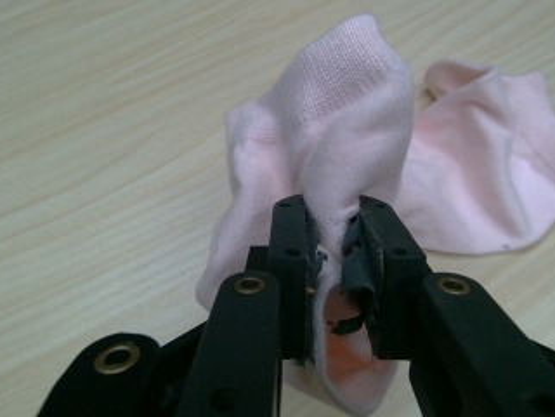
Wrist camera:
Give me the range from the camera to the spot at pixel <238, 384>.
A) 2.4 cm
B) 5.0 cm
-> B) 5.0 cm
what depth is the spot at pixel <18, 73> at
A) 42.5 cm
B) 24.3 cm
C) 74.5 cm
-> B) 24.3 cm
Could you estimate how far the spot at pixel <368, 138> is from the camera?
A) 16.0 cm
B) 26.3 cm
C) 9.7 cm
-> C) 9.7 cm
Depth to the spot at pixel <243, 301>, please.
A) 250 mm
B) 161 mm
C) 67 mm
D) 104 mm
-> C) 67 mm
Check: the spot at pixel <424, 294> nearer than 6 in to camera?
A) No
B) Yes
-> B) Yes
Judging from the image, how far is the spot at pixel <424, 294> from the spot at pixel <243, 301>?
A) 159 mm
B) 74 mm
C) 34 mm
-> C) 34 mm
